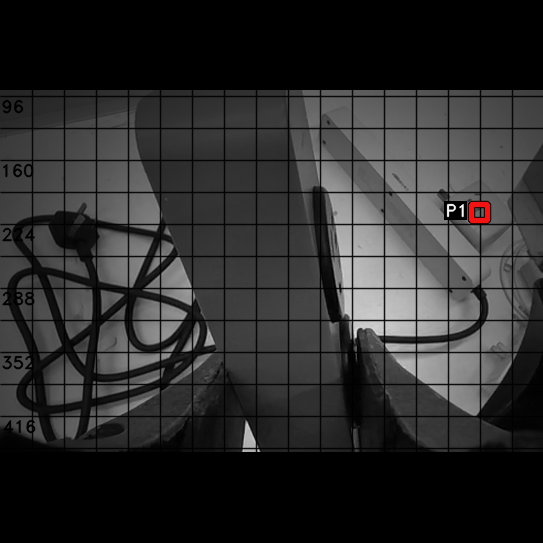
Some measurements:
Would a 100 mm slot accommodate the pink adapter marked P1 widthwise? yes
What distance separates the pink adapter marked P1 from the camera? 430 mm
